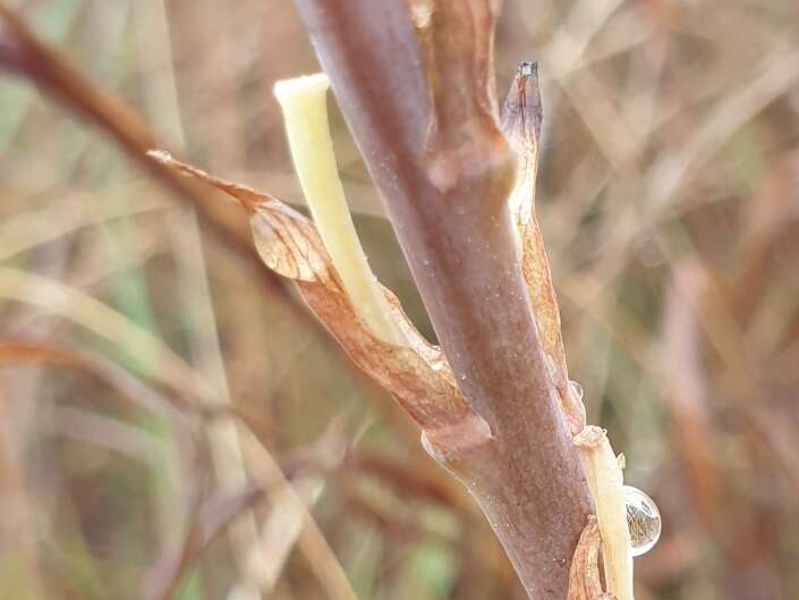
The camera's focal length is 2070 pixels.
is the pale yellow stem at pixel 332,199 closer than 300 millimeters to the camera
Yes.
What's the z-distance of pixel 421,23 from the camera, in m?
0.119 meters.
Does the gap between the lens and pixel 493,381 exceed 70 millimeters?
Yes.
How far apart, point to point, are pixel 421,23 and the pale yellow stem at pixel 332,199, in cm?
1.4 centimeters.
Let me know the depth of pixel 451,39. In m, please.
0.117 meters.
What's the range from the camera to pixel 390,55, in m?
0.120 meters.
